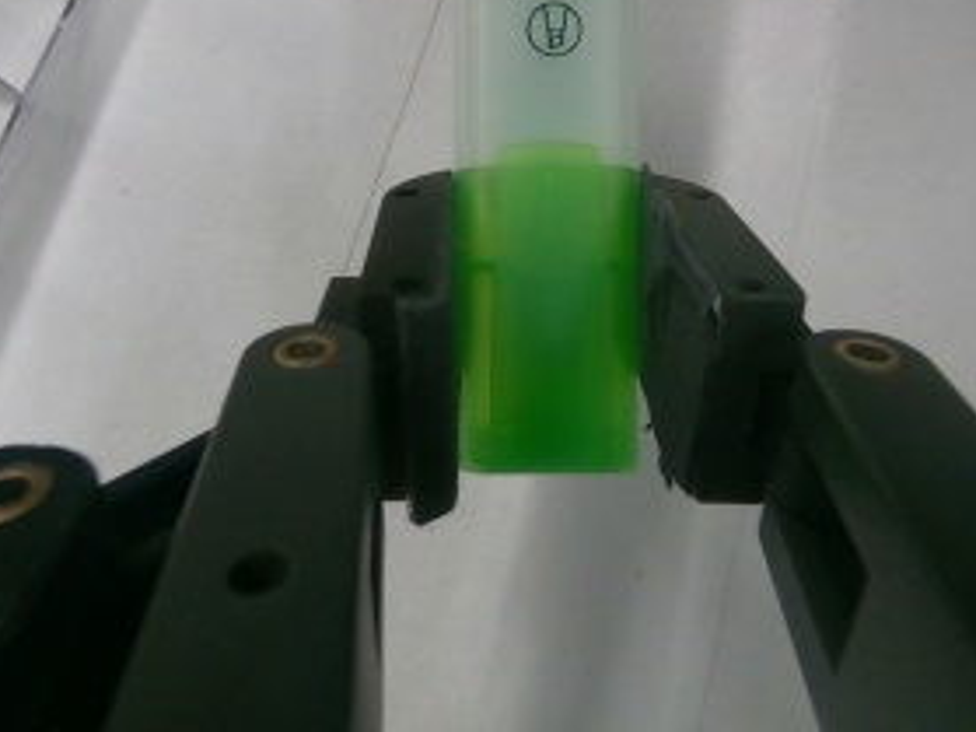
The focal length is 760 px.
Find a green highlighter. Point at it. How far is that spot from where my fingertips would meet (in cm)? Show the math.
Where the fingertips would meet: pixel (527, 279), depth ≈ 10.8 cm
Green highlighter: pixel (547, 82), depth ≈ 8.7 cm
Forward = object depth − fingertip depth = 8.7 − 10.8 = -2.1 cm
Right of the fingertips ≈ 0.1 cm
Down from the fingertips ≈ -2.2 cm
Distance = √(forward² + right² + down²) = √((-2.1)² + 0.1² + (-2.2)²) = 3.0 cm
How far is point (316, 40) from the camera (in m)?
0.188
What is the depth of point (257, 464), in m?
0.062
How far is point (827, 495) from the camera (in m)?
0.074
